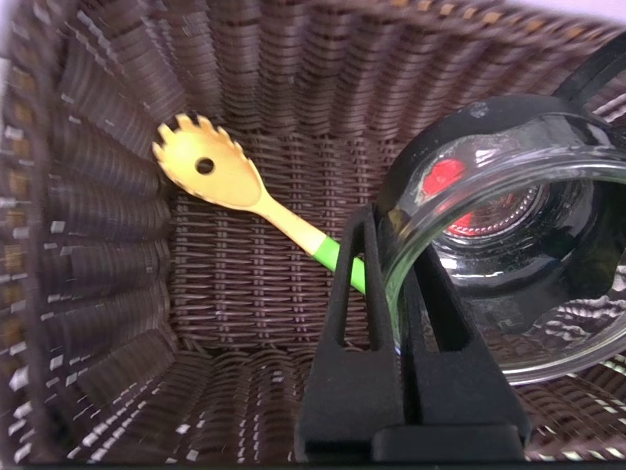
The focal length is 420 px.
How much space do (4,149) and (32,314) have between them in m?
0.053

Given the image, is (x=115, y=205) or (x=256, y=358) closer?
(x=115, y=205)

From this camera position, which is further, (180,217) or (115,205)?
(180,217)

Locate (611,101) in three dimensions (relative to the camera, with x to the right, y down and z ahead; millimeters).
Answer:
(156, -70, 207)

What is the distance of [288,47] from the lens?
194mm

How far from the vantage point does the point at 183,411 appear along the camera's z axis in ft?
0.586

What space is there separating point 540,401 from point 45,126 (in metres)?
0.241

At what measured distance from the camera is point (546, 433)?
0.180 metres

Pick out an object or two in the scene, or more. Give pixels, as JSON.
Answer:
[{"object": "glass dish", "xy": [550, 254]}]

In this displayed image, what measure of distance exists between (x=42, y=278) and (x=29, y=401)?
0.038 metres

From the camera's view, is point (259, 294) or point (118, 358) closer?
point (118, 358)

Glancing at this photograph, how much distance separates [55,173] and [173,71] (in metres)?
0.081

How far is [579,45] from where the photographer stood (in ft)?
0.596

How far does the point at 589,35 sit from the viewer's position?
18.0cm

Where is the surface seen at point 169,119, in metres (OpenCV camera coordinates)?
(-0.075, -0.061, 0.228)

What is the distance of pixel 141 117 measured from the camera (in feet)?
0.679

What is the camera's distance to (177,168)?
231 mm

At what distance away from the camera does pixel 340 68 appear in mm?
206
